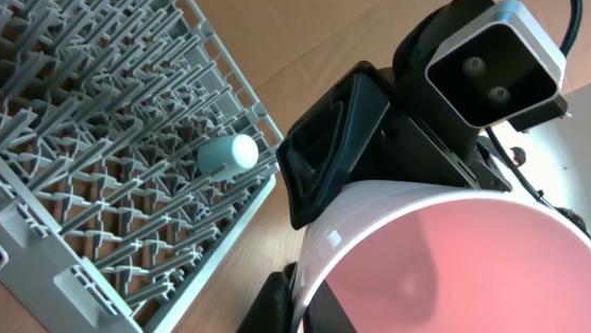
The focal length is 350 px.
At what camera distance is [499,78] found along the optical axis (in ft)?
0.515

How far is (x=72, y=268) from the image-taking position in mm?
295

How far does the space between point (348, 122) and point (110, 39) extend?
53.0 cm

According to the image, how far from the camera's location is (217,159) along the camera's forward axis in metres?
0.560

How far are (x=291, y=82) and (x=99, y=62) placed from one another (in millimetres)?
517

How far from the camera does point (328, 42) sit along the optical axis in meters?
0.854

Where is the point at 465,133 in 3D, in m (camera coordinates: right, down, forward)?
(0.089, -0.017, 0.180)

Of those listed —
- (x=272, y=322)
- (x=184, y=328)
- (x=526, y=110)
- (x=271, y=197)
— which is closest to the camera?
(x=272, y=322)

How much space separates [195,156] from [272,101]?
1.342 ft

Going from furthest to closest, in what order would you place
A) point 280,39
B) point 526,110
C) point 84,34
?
point 280,39 > point 84,34 > point 526,110

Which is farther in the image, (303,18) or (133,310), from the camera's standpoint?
(303,18)

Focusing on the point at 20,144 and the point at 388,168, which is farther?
the point at 20,144

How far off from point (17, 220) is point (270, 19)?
0.714m

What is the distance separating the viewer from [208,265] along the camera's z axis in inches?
19.86

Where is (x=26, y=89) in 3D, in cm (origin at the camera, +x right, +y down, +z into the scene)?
(-32.4, -9.2, 41.2)

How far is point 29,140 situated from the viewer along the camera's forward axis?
38.7 centimetres

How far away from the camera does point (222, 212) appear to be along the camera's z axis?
0.552 m

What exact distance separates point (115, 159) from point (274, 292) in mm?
457

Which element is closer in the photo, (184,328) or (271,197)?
(184,328)

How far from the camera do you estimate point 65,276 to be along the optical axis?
0.303 m

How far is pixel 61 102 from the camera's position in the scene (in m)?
0.445

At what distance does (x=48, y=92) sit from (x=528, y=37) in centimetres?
49.5

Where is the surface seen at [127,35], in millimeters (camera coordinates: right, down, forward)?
(-285, -221, 583)
